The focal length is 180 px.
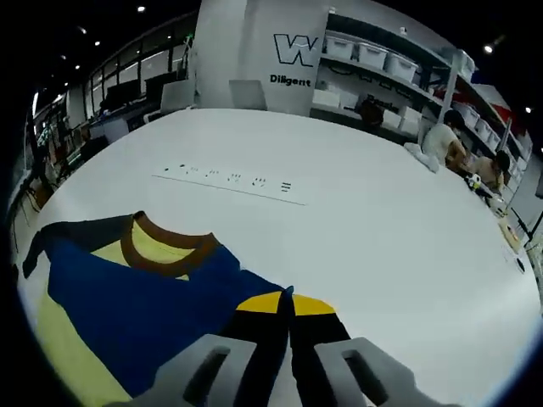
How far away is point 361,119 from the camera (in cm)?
148.8

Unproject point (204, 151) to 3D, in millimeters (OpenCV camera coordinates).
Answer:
(-168, -135, 352)

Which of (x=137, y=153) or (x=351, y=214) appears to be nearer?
(x=351, y=214)

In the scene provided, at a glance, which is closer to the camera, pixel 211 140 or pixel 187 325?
pixel 187 325

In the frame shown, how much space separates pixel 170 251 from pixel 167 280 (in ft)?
0.116

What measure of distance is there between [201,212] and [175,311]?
0.433 feet

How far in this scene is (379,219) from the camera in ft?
0.809

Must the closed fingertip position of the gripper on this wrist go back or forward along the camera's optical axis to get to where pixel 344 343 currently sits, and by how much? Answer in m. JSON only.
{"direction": "back", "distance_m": 0.073}

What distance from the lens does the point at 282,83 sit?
187.5 centimetres

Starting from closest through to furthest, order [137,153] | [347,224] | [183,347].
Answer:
[183,347] < [347,224] < [137,153]

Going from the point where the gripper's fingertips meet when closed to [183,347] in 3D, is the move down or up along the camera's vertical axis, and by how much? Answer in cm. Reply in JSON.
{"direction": "down", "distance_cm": 4.9}

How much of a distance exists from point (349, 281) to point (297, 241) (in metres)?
0.074

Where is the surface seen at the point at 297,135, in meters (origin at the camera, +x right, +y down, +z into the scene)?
(0.046, -0.226, 0.486)

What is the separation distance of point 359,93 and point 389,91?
0.446 m

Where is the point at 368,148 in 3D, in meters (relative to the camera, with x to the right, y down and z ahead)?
(0.280, -0.206, 0.503)

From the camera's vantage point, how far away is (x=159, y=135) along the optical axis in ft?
1.440

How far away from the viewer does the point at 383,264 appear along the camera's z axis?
0.184 meters

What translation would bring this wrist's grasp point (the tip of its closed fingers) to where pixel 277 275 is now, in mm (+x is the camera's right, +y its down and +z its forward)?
(-15, 6, 38)

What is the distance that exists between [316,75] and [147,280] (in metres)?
1.837

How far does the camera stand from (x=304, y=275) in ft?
0.556

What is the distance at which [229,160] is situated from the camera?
0.325 metres

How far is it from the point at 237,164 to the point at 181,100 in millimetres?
2002

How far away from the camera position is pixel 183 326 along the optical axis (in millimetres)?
108

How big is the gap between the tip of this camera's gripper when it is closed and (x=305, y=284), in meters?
0.038

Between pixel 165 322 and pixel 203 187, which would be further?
pixel 203 187

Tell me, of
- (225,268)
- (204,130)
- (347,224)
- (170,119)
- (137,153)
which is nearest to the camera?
(225,268)

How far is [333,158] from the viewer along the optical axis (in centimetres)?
39.0
